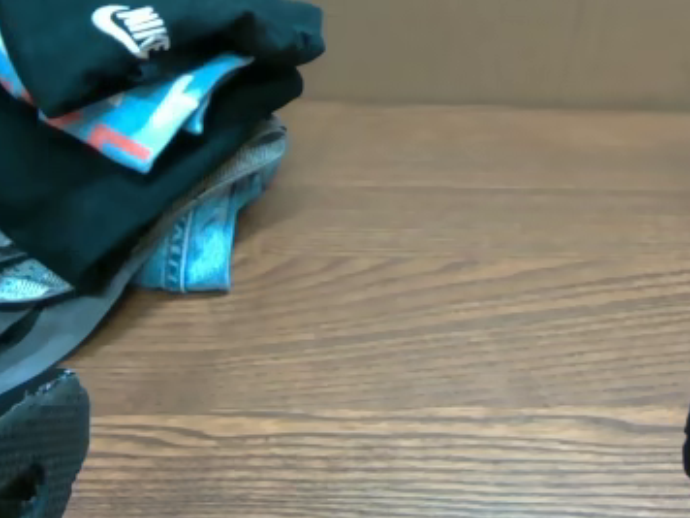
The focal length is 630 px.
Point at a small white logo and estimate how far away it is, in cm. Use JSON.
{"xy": [142, 35], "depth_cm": 27.3}
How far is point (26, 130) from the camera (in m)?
0.300
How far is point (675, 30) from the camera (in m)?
0.612
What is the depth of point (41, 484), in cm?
8.4
